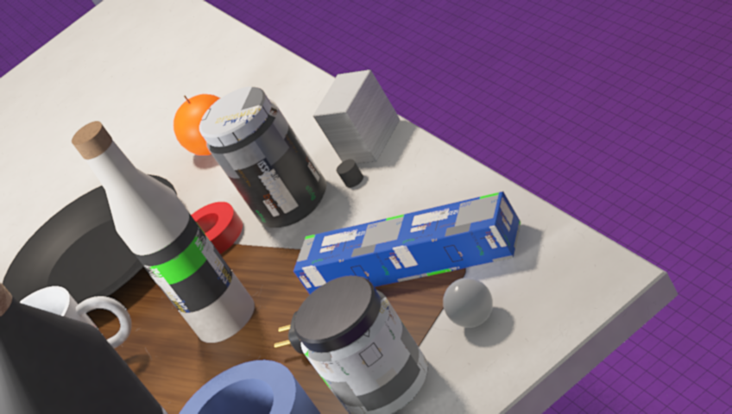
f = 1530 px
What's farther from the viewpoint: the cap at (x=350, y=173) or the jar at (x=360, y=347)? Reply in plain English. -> From the camera's viewpoint, the farther of the cap at (x=350, y=173) and the jar at (x=360, y=347) is the cap.
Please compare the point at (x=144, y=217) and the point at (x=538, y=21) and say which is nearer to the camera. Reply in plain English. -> Between the point at (x=144, y=217) and the point at (x=538, y=21), the lens is nearest to the point at (x=144, y=217).
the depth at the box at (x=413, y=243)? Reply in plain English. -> The box at (x=413, y=243) is at a depth of 1.28 m.
